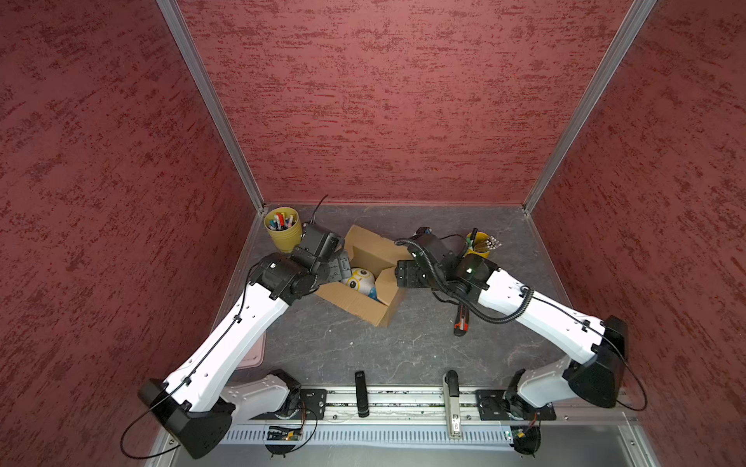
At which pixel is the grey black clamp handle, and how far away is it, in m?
(451, 386), 0.742 m
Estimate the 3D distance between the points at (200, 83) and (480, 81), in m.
0.846
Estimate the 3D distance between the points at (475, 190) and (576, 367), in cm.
83.5
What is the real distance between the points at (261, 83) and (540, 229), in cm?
118.4
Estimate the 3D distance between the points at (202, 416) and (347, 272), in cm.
35.4
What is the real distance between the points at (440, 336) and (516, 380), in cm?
25.2
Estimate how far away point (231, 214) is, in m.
1.052
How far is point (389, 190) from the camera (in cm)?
121.1
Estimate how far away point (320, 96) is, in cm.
89.0
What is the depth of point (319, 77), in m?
0.845
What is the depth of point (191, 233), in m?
0.819
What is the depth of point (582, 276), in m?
0.948
